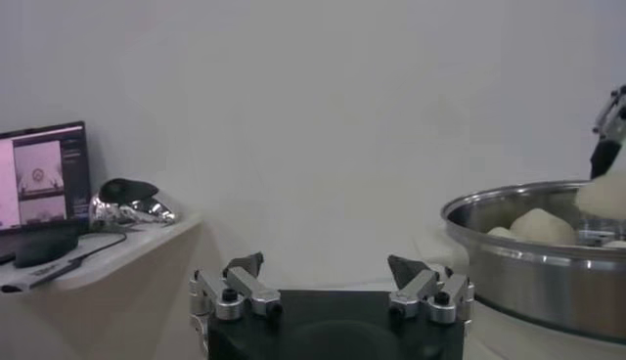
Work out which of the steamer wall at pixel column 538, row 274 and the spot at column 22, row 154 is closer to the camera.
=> The steamer wall at pixel column 538, row 274.
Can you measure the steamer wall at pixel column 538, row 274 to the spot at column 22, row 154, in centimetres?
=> 97.7 cm.
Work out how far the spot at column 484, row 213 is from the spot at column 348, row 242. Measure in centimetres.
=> 30.6 cm.
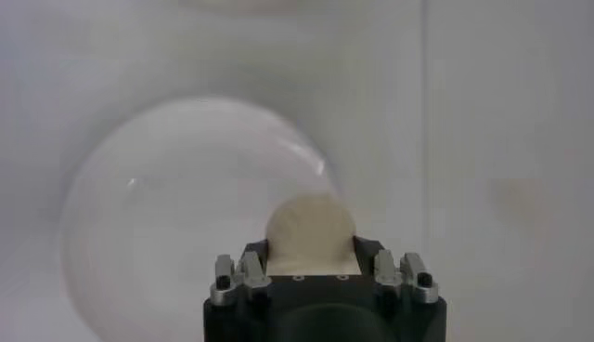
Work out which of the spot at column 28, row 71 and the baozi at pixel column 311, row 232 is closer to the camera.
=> The baozi at pixel column 311, row 232.
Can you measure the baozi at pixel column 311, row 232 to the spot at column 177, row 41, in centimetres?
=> 28.7 cm.
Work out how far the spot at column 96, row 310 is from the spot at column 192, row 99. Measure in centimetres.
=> 25.5 cm.
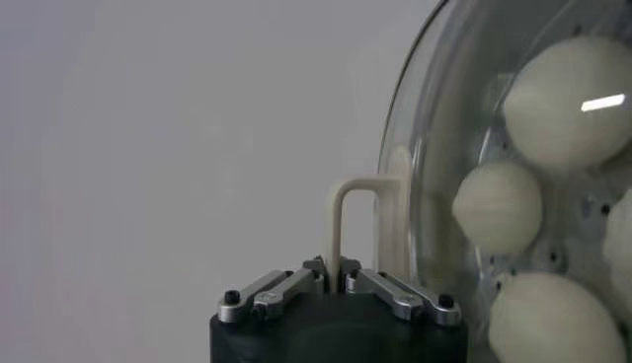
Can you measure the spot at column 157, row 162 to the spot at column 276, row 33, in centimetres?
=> 27.0 cm.
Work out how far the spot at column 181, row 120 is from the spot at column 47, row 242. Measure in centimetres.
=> 28.0 cm.
